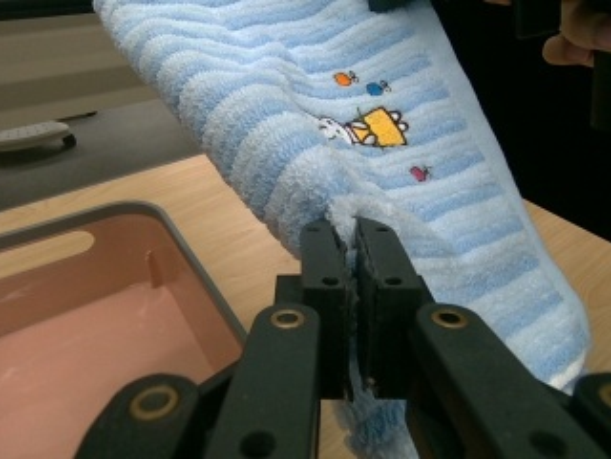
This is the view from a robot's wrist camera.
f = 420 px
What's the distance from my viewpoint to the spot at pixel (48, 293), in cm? 33.5 centimetres
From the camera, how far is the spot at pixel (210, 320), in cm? 27.8 centimetres
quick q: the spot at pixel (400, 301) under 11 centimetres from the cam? Yes
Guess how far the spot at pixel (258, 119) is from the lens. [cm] 12.8 centimetres
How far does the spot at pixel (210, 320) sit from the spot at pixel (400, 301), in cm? 22.1 centimetres
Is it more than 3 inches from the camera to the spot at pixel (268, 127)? Yes
